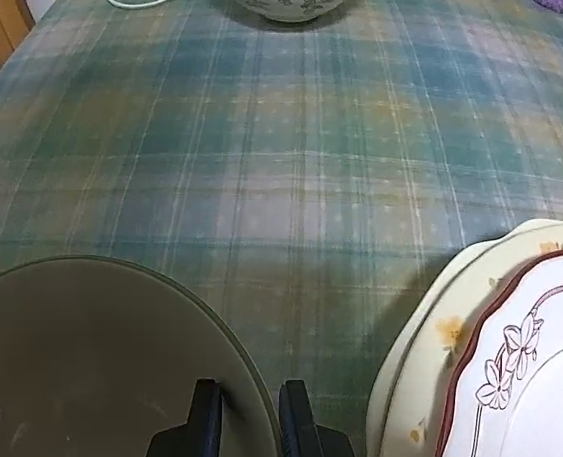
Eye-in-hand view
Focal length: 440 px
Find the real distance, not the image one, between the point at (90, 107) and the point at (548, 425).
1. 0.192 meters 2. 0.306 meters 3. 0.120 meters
2.
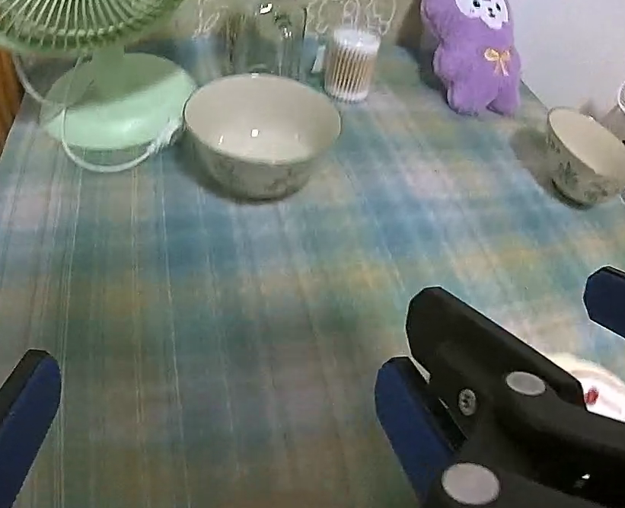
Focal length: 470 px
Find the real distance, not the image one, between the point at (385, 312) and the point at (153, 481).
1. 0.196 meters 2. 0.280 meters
1.
